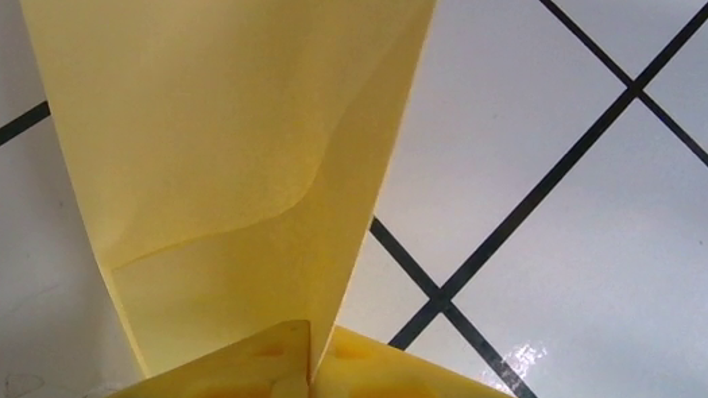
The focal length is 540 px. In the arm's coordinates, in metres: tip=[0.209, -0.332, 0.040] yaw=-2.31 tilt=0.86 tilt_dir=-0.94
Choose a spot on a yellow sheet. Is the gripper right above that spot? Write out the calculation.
Yellow sheet: at (227, 8)
Spot straight below the gripper: (277, 355)
Error right in the picture ~ -0.016 m
Error up in the picture ~ 0.089 m
Picture right, in the arm's axes = (cos(yaw), sin(yaw)) = (cos(-2.31), sin(-2.31)) = (-0.674, -0.739)
Picture up, in the arm's axes = (-sin(yaw), cos(yaw)) = (0.739, -0.674)
Move = error right * picture right + error up * picture up = -0.016 * (-0.674, -0.739) + 0.089 * (0.739, -0.674) = (0.077, -0.048) m
Goal = tip + move = (0.209, -0.332) + (0.077, -0.048) = (0.286, -0.380) m
Distance to move = sqrt(0.077**2 + (-0.048)**2) = 0.091 m
Lined up (within 0.02 m)? 0.091 >= 0.02, so no
